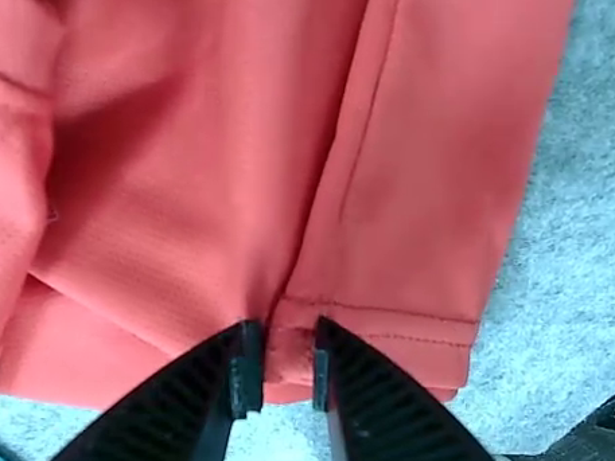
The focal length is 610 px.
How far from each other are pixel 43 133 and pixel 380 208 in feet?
0.26

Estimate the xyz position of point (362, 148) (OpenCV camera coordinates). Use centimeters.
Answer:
(1.3, -1.9, 14.5)

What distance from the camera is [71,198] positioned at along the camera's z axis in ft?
0.46

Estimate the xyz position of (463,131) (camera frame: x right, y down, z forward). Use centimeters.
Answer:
(3.8, -2.4, 15.0)

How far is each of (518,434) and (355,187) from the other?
0.13m

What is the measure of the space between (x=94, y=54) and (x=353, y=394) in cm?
9.0

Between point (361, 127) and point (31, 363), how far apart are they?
109mm

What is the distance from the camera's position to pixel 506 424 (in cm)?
22.2

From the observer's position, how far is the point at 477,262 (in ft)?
0.54

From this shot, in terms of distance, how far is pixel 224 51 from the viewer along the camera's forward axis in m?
0.13

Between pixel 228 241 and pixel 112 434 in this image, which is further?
pixel 228 241

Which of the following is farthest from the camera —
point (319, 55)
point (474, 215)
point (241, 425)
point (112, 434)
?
point (241, 425)

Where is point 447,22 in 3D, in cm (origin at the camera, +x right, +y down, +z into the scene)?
(3.0, -4.6, 13.6)

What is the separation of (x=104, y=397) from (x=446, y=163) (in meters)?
0.11

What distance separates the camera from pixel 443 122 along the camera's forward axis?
0.15 meters

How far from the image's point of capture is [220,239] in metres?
0.15

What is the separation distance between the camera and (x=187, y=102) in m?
0.14

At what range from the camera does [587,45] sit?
14.9cm

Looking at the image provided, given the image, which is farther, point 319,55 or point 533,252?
point 533,252

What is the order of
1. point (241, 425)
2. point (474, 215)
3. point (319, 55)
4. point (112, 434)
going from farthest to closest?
point (241, 425) > point (474, 215) > point (319, 55) > point (112, 434)

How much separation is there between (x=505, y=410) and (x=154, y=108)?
0.16m

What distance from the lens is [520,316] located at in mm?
197

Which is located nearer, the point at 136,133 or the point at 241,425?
the point at 136,133
